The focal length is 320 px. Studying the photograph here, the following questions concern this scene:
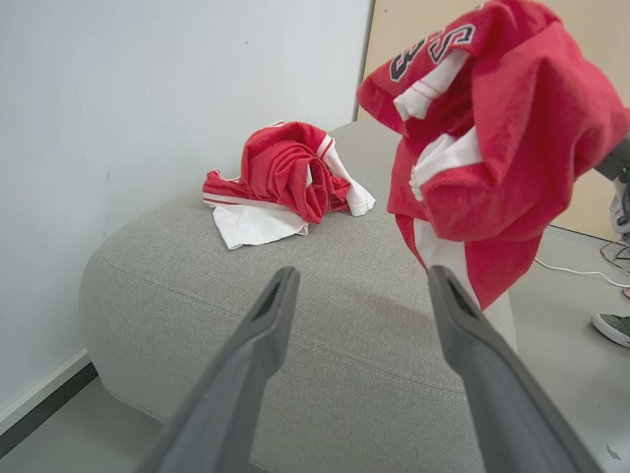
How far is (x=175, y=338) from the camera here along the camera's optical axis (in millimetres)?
368

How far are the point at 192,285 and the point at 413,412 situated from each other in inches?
10.73

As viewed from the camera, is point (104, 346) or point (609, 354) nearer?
point (104, 346)

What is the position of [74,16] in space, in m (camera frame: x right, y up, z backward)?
(-0.311, 0.284, -0.442)

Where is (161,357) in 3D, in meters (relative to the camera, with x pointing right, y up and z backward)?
(-0.176, -0.139, -0.380)

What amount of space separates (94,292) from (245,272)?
0.190 m

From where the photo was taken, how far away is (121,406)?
0.582 metres

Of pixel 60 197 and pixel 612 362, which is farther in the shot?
pixel 612 362

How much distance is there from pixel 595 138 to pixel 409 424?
285 millimetres

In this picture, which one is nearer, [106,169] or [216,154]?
[106,169]

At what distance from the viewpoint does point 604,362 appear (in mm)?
721

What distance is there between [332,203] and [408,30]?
1.233 m

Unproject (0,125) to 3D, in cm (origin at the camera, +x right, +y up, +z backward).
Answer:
(-36.9, 13.1, -40.5)

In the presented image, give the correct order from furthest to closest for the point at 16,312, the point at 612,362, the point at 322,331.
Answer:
the point at 612,362 > the point at 16,312 > the point at 322,331

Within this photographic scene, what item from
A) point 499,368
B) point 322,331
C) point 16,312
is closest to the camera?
point 499,368

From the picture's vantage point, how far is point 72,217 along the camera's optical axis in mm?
515

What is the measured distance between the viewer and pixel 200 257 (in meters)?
0.398

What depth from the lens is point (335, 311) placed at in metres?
0.343

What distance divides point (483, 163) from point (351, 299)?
9.68 inches

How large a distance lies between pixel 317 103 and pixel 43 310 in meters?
0.979

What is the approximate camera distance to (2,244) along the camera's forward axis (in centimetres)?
43.9

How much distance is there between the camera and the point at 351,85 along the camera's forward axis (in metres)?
1.424

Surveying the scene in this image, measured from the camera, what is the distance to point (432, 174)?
14.3cm
